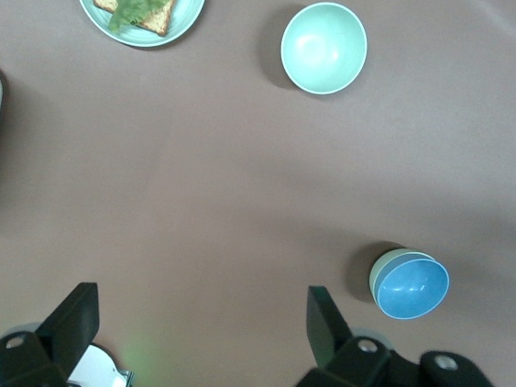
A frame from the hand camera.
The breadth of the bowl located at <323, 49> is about 14 cm.
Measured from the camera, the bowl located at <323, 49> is 58 cm away.
